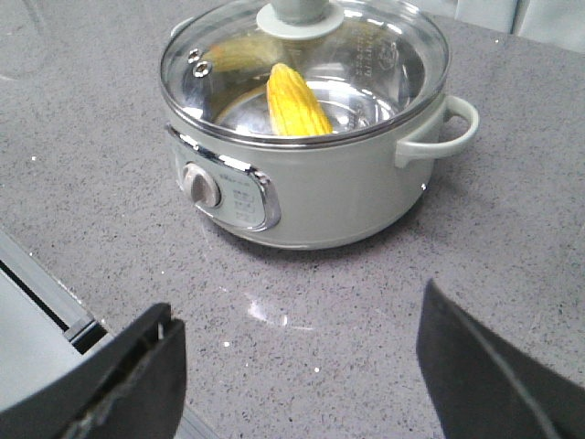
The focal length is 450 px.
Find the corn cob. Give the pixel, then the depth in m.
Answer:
[294, 102], 0.417 m

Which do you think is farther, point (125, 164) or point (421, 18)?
point (125, 164)

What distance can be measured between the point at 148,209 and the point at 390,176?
253 mm

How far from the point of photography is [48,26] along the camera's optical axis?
2.499ft

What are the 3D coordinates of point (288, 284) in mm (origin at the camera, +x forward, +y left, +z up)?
(391, 1, -66)

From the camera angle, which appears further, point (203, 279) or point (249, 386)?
point (203, 279)

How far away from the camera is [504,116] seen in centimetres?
52.8

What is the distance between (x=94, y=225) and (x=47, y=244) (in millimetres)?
46

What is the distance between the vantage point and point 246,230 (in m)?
0.38

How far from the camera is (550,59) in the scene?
60.1 centimetres

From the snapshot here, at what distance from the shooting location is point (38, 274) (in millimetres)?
418

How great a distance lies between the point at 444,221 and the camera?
427mm

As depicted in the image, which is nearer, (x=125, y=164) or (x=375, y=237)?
(x=375, y=237)

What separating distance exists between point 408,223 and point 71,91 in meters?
0.48

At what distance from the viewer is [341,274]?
39.4 cm

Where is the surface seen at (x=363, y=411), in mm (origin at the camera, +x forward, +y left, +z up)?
(318, -52, -142)

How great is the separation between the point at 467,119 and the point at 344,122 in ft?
0.36

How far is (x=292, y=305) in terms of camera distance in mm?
378
